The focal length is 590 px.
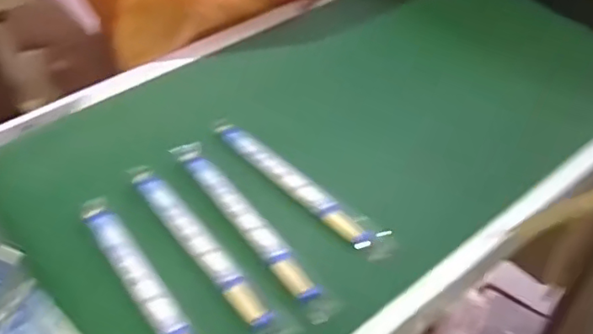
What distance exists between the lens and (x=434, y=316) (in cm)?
47.8

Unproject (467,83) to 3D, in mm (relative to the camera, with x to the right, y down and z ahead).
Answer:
(218, -105, 743)

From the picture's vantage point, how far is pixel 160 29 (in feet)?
2.191

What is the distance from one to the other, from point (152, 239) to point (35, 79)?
1.239ft

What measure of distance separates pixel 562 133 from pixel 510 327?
54.0 centimetres

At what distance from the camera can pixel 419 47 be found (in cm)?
74.8

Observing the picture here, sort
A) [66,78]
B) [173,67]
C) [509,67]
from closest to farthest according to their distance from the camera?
[173,67] → [509,67] → [66,78]

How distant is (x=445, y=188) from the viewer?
752mm

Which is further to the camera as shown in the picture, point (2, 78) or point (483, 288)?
point (483, 288)

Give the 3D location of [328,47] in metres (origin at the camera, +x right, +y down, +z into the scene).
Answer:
(0.040, -0.149, 0.731)

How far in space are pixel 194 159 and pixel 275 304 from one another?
17.3 centimetres

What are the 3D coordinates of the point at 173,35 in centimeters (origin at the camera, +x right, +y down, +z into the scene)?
(-14.3, -15.3, 67.9)

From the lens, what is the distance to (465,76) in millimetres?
744

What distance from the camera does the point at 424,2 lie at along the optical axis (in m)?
0.767

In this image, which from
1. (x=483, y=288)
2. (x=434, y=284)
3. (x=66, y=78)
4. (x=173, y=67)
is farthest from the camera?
(x=483, y=288)

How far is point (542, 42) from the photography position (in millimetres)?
748

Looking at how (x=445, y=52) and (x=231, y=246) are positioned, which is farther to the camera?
(x=445, y=52)

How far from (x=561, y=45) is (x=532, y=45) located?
34 millimetres

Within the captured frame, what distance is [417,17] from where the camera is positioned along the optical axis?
0.759 m

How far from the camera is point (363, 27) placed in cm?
74.3

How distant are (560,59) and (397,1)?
0.717 feet

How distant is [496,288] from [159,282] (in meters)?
0.856
